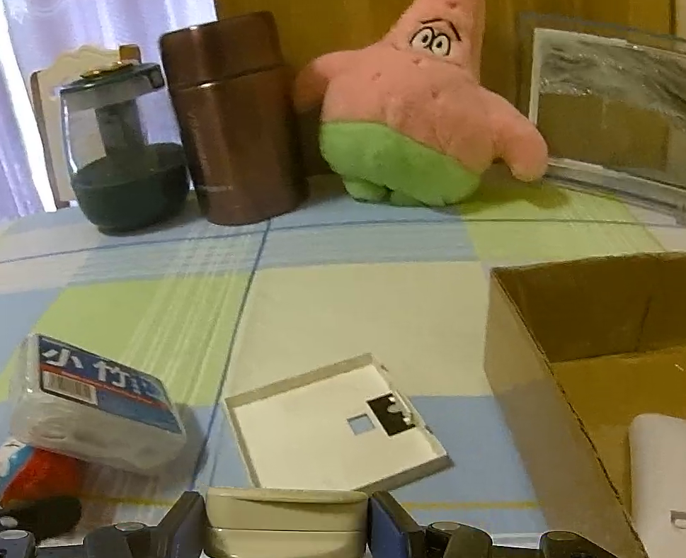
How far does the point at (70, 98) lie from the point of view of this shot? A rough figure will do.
0.44 metres

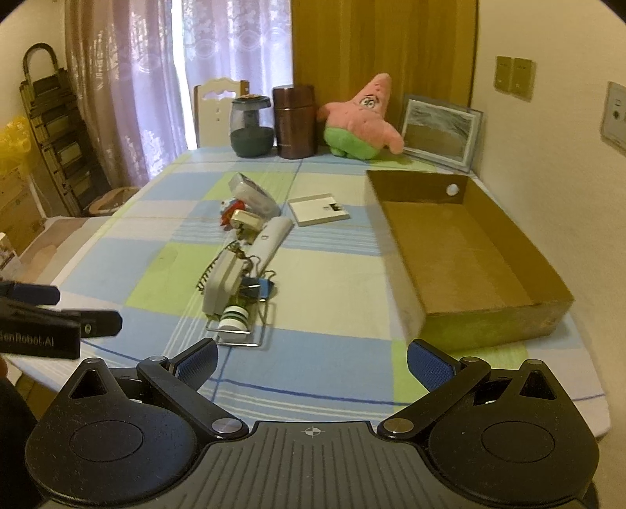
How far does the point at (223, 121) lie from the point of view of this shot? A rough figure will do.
1.29 metres

